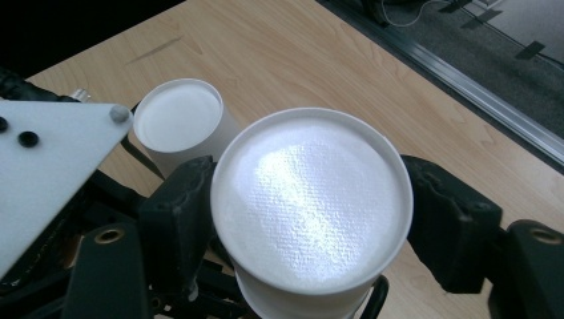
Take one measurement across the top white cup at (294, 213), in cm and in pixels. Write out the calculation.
True size ~ 5.2 cm
Edge pixels: (212, 213), (411, 213)
Apparent size = 411 - 212 = 199 px
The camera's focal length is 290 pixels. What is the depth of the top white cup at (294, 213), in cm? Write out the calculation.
Depth = focal length * true size / apparent size = 290 * 5.2 / 199 = 7.6 cm
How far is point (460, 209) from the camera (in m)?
0.069
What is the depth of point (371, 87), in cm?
36.3
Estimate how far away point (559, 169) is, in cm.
101.5
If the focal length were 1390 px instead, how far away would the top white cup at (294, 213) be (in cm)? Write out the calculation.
Depth = focal length * true size / apparent size = 1390 * 5.2 / 199 = 36.3 cm
